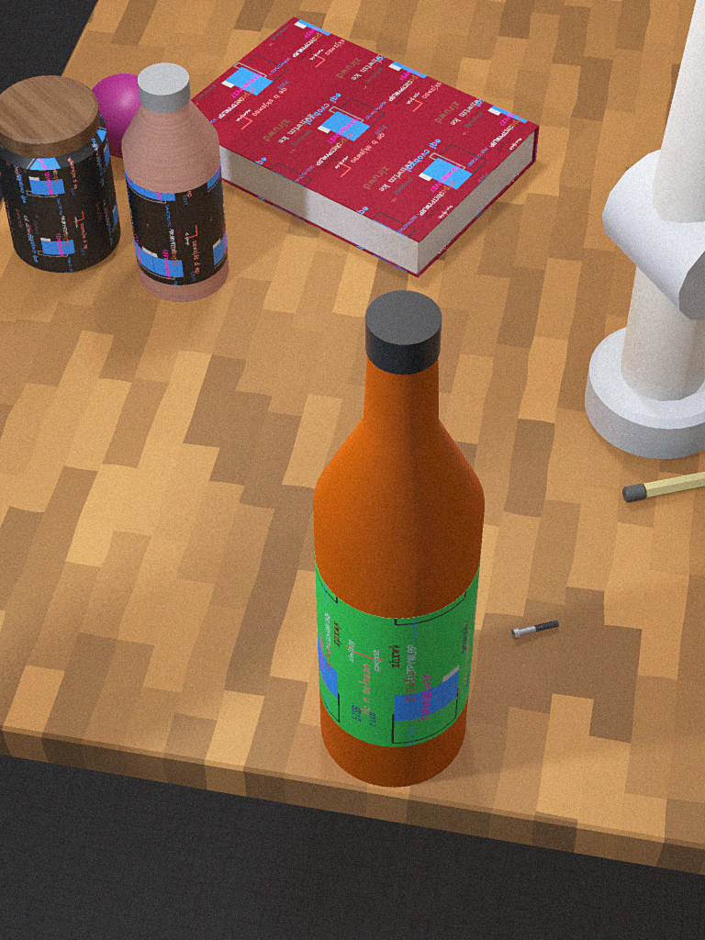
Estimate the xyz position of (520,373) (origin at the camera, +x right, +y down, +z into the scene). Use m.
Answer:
(0.103, -0.060, 1.074)

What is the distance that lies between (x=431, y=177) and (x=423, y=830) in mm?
777

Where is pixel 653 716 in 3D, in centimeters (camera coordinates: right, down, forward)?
(15.8, 12.9, 91.7)

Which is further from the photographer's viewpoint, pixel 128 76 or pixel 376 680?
pixel 128 76

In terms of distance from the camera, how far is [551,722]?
3.000ft

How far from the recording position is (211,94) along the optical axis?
1.199m

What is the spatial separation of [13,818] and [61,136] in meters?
0.869

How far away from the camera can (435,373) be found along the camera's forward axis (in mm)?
699

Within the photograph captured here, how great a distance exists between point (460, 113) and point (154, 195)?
24.8cm

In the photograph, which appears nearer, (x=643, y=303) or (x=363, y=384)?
(x=643, y=303)

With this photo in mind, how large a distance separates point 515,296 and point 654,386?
0.145 meters

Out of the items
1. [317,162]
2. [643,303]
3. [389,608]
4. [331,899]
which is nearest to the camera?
[389,608]

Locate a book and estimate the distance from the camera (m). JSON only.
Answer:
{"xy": [363, 144], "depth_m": 1.164}

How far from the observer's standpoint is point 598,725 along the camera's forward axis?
0.913m

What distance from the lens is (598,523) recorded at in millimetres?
999

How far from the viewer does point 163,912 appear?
1645 millimetres

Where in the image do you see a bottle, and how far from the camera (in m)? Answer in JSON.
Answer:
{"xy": [174, 190], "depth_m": 1.043}

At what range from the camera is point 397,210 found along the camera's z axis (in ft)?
3.682

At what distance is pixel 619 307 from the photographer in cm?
111.0
